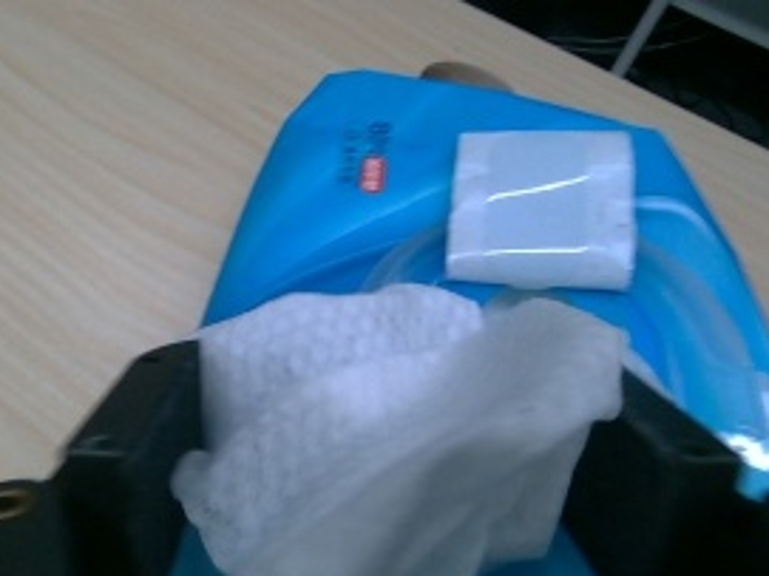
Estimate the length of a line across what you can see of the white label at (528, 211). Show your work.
True span ≈ 3.8 cm
Edge pixels: (449, 211), (634, 211)
Span in pixels = 634 − 449 = 185 px
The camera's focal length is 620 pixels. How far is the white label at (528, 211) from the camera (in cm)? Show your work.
Depth = focal length × true span / span in pixels = 620 × 3.8 / 185 = 12.7 cm
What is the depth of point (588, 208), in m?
0.129
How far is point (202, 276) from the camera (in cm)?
20.0
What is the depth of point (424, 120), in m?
0.157
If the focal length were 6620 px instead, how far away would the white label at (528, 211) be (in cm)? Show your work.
Depth = focal length × true span / span in pixels = 6620 × 3.8 / 185 = 136.0 cm
